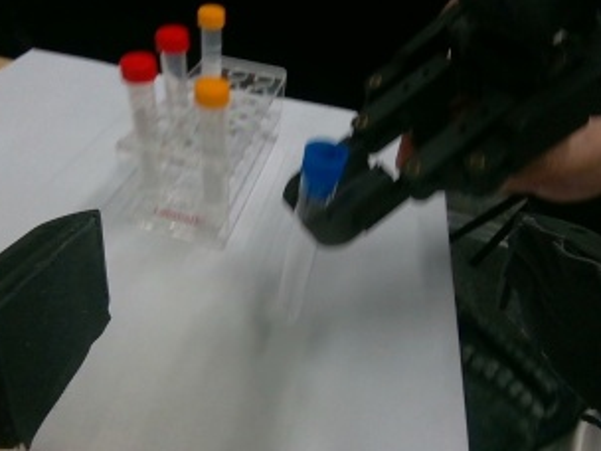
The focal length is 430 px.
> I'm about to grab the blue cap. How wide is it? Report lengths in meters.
0.015 metres
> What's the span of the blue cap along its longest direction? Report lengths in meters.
0.021 metres
